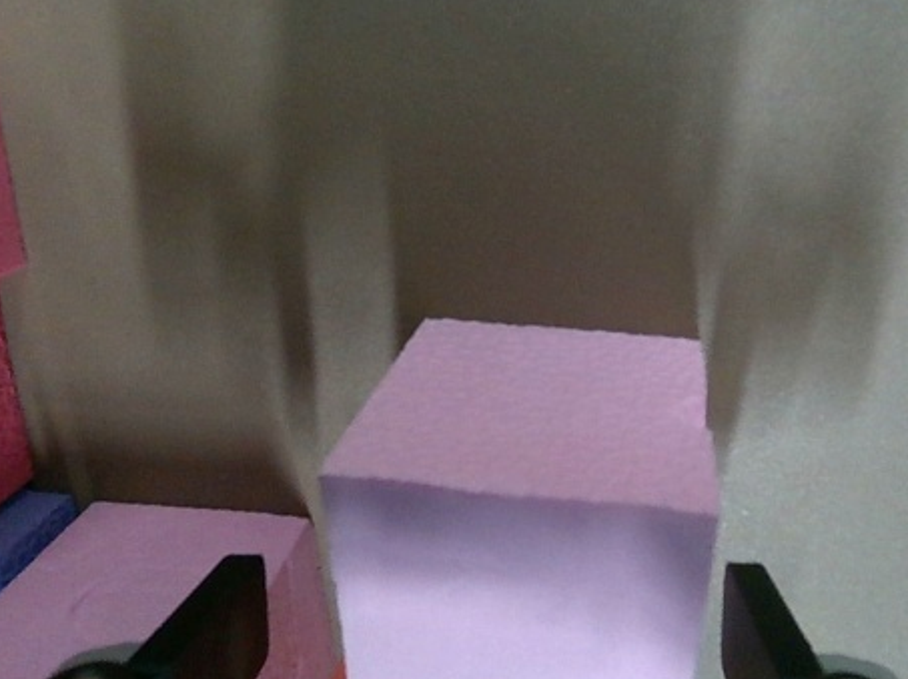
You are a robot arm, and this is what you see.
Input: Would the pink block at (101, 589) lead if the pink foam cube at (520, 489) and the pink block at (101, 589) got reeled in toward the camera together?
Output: no
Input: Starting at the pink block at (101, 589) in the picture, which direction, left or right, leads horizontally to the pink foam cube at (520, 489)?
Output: right
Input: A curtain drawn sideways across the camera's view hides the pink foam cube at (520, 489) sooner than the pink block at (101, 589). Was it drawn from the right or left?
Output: right
